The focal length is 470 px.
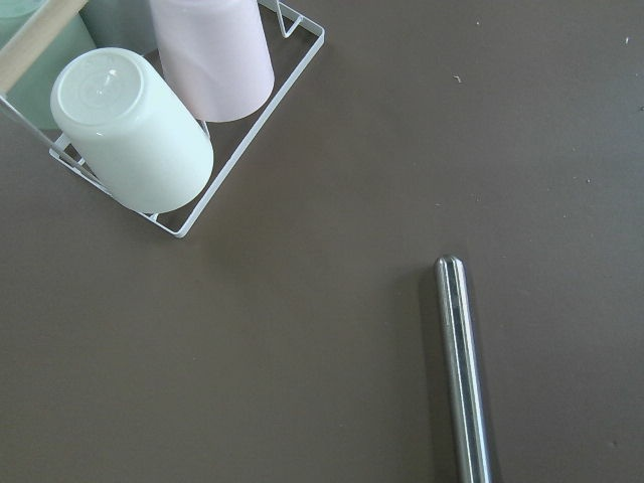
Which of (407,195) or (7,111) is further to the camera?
(407,195)

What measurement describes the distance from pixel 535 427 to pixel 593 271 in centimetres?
14.0

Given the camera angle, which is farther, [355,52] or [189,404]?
[355,52]

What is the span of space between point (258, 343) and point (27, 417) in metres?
0.182

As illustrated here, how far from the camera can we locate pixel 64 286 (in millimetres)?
377

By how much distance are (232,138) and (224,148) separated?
0.038ft

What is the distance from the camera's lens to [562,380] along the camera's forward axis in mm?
379

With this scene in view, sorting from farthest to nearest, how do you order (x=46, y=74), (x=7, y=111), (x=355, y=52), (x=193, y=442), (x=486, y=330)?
(x=355, y=52) > (x=486, y=330) > (x=193, y=442) > (x=46, y=74) > (x=7, y=111)

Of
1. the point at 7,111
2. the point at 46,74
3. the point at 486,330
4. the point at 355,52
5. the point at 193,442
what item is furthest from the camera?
the point at 355,52

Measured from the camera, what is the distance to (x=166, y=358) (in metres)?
0.368

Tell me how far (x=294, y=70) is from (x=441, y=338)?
26.6 centimetres

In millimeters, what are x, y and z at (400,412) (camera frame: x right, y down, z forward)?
(62, 132, 368)

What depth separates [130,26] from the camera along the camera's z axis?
0.309 metres

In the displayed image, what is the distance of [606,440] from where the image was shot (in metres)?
0.371

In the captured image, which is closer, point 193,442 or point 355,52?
point 193,442

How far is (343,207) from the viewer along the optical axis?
401 mm

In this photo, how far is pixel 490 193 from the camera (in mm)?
409

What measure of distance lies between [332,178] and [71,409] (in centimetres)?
27.6

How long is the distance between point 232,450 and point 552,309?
0.282 m

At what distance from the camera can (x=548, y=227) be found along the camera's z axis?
40.6cm

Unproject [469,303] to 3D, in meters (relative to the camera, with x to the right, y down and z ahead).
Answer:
(0.118, 0.048, 0.376)

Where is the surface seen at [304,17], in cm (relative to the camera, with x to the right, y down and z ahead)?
(-1.6, -20.5, 42.3)

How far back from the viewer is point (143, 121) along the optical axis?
244 millimetres
